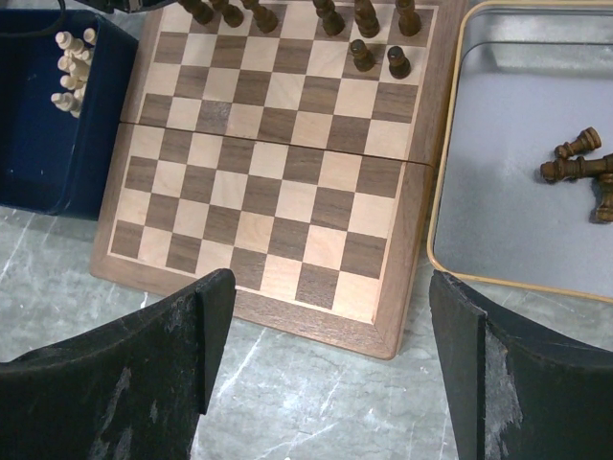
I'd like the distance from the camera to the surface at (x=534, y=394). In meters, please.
0.07 meters

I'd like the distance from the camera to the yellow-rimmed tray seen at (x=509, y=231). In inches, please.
11 inches

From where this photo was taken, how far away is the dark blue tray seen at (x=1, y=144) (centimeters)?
49 centimeters

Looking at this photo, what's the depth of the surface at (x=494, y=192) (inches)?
12 inches

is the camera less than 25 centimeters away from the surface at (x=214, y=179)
No

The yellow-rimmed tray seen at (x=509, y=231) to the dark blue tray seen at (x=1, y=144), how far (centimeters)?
53 centimeters

